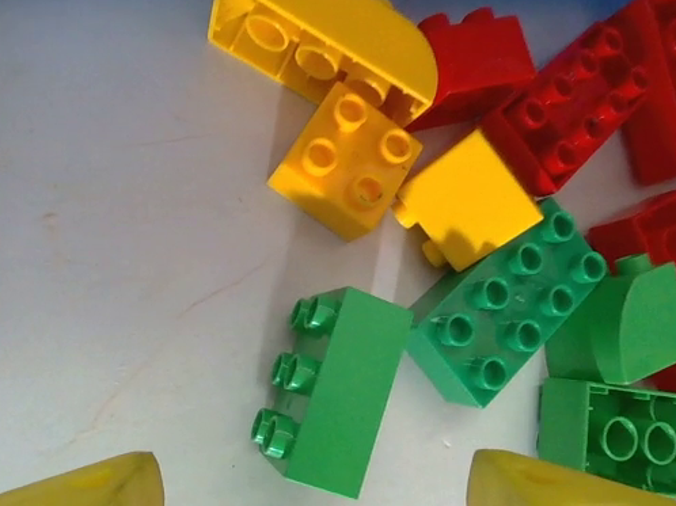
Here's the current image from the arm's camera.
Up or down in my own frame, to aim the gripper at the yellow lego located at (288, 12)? Up.
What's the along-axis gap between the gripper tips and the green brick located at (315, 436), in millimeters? ~27 mm.
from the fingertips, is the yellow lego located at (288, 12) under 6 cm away Nope.
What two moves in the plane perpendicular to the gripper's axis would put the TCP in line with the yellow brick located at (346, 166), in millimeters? 9 mm to the right / 37 mm up.
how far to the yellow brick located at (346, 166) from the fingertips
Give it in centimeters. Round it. ~9 cm.
